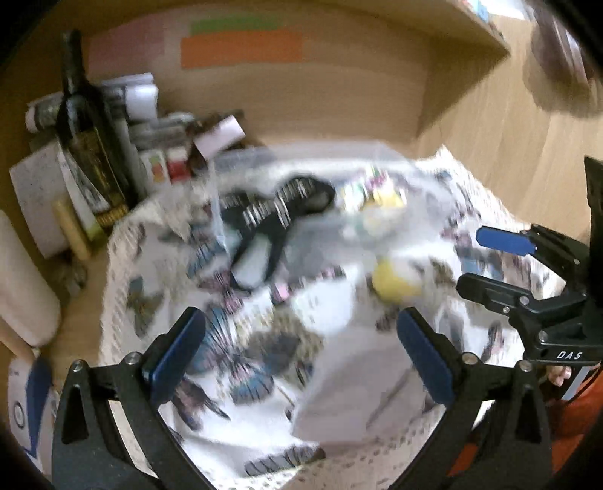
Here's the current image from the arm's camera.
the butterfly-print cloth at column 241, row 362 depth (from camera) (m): 0.155
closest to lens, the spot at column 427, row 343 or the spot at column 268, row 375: spot at column 427, row 343
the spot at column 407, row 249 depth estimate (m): 0.260
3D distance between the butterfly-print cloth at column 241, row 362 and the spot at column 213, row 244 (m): 0.136
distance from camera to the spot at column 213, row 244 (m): 0.244
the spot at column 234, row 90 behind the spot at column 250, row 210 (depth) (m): 0.165
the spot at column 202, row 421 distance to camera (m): 0.110
